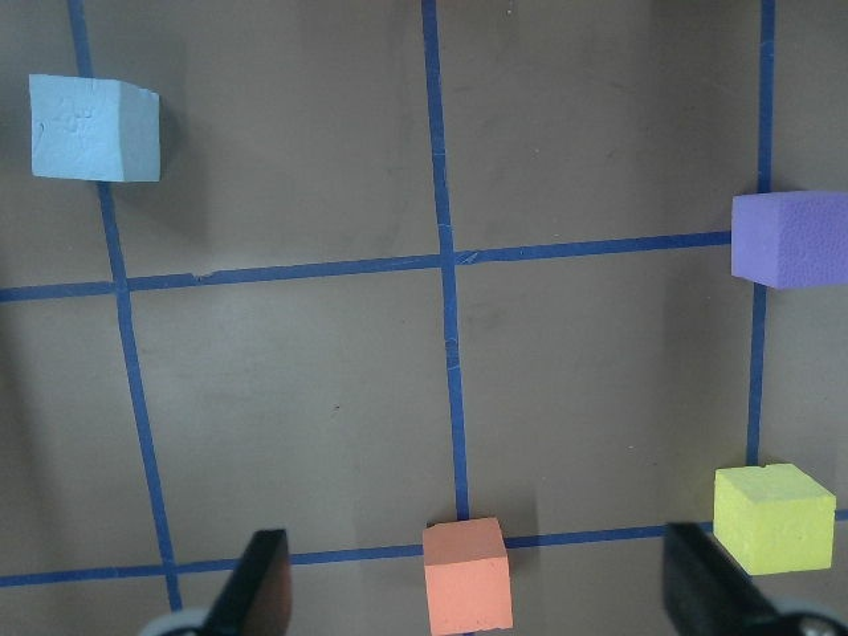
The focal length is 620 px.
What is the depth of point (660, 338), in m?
0.47
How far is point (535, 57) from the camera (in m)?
0.43
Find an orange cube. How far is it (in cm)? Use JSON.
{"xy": [467, 566], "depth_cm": 44.4}
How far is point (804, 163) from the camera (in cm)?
44.6
